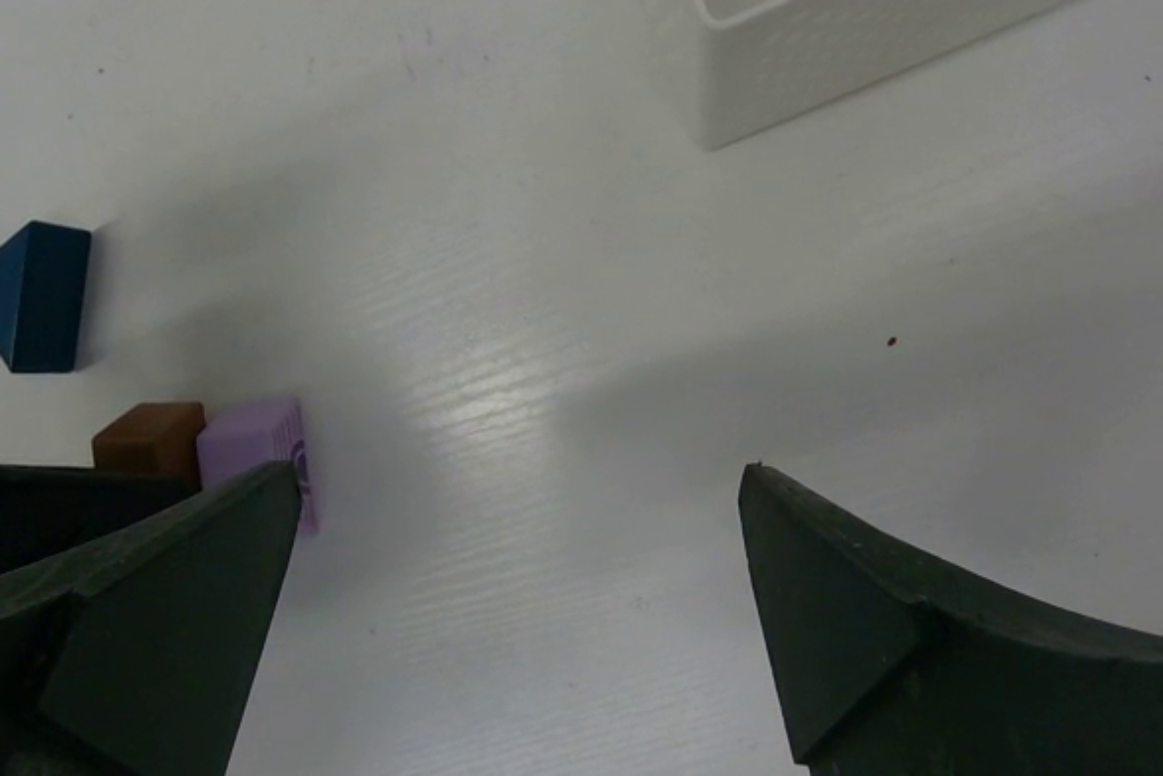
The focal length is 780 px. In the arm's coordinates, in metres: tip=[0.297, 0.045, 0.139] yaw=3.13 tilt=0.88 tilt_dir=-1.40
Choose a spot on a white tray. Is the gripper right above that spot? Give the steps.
White tray: at (780, 12)
Going straight down, the gripper lands at: (608, 436)
Error right in the picture ≈ 0.050 m
Error up in the picture ≈ 0.098 m
Picture right, in the arm's axes = (cos(yaw), sin(yaw)) = (cos(3.13), sin(3.13)) = (-1.000, 0.012)
Picture up, in the arm's axes = (-sin(yaw), cos(yaw)) = (-0.012, -1.000)
Move = error right * picture right + error up * picture up = 0.050 * (-1.000, 0.012) + 0.098 * (-0.012, -1.000) = (-0.051, -0.097) m
Target = tip + move = (0.297, 0.045) + (-0.051, -0.097) = (0.246, -0.052) m
Length of the move = sqrt((-0.051)^2 + (-0.097)^2) = 0.110 m
Lined up (within 0.02 m)? 0.110 >= 0.02, so no
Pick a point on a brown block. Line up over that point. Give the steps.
Brown block: at (151, 439)
Going straight down, the gripper lands at: (608, 436)
Error right in the picture ≈ -0.151 m
Error up in the picture ≈ -0.002 m
Picture right, in the arm's axes = (cos(yaw), sin(yaw)) = (cos(3.13), sin(3.13)) = (-1.000, 0.012)
Picture up, in the arm's axes = (-sin(yaw), cos(yaw)) = (-0.012, -1.000)
Move = error right * picture right + error up * picture up = -0.151 * (-1.000, 0.012) + (-0.002) * (-0.012, -1.000) = (0.151, 0.000) m
Target = tip + move = (0.297, 0.045) + (0.151, 0.000) = (0.448, 0.045) m
Length of the move = sqrt(0.151^2 + 0.000^2) = 0.151 m
Lined up before the move (within 0.02 m)? 0.151 >= 0.02, so no
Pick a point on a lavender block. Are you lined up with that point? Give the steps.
Lavender block: at (253, 433)
Going straight down, the gripper lands at: (608, 436)
Error right in the picture ≈ -0.119 m
Error up in the picture ≈ 0.001 m
Picture right, in the arm's axes = (cos(yaw), sin(yaw)) = (cos(3.13), sin(3.13)) = (-1.000, 0.012)
Picture up, in the arm's axes = (-sin(yaw), cos(yaw)) = (-0.012, -1.000)
Move = error right * picture right + error up * picture up = -0.119 * (-1.000, 0.012) + 0.001 * (-0.012, -1.000) = (0.119, -0.002) m
Target = tip + move = (0.297, 0.045) + (0.119, -0.002) = (0.416, 0.043) m
Length of the move = sqrt(0.119^2 + (-0.002)^2) = 0.119 m
Lined up (within 0.02 m)? 0.119 >= 0.02, so no
